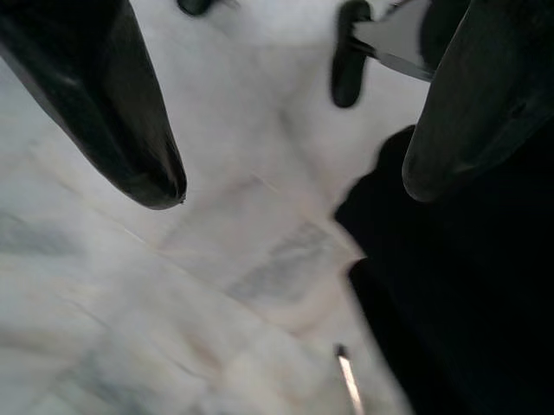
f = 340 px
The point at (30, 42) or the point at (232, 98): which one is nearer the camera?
point at (30, 42)

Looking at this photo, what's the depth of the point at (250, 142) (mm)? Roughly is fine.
636

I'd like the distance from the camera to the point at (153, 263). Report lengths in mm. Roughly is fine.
673

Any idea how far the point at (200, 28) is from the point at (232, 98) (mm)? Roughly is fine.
120

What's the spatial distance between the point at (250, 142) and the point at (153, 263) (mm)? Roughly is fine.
305

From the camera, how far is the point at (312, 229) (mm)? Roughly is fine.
728

